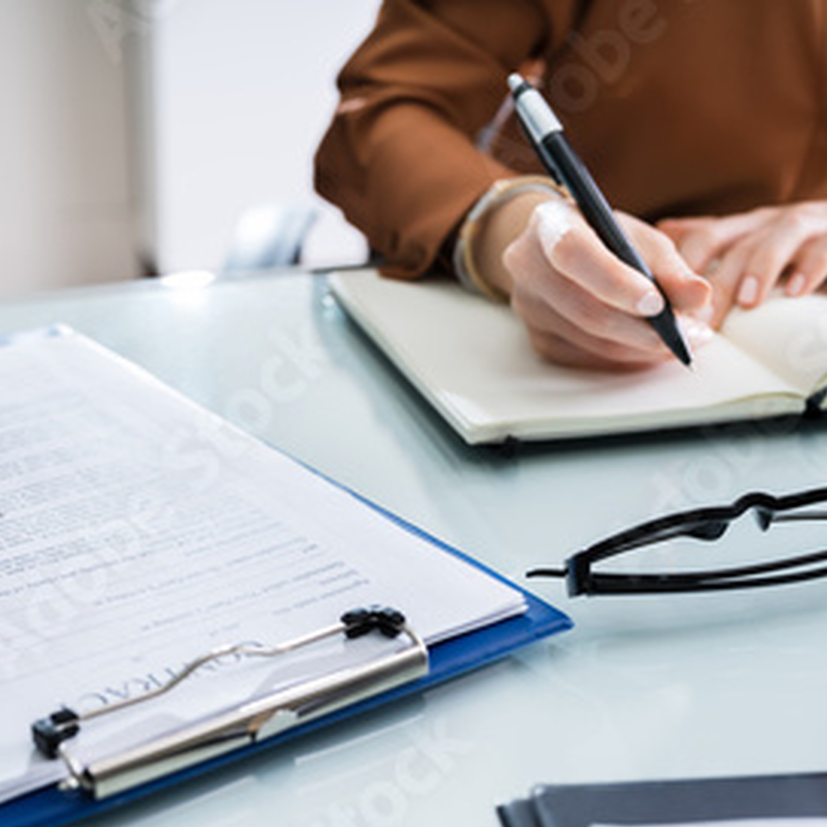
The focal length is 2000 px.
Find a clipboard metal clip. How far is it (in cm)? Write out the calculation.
Pixel: (238, 716)
Edges: (50, 758), (424, 643)
Apparent size = √((424 - 50)² + (758 - 643)²) = 391 px
Real size ≈ 10.8 cm
Depth = focal length · real size / apparent size = 2000 · 10.8 / 391 = 55.2 cm
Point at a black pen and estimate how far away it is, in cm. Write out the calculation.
Pixel: (588, 199)
Edges: (509, 77), (688, 363)
Apparent size = √((688 - 509)² + (363 - 77)²) = 337 px
Real size ≈ 12.6 cm
Depth = focal length · real size / apparent size = 2000 · 12.6 / 337 = 74.8 cm
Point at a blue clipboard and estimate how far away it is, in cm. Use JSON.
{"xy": [71, 801], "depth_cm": 53.2}
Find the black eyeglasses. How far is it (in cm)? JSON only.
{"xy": [764, 518], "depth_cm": 64.8}
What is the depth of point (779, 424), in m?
0.761
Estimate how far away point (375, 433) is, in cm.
75.2
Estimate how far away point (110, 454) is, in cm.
69.9
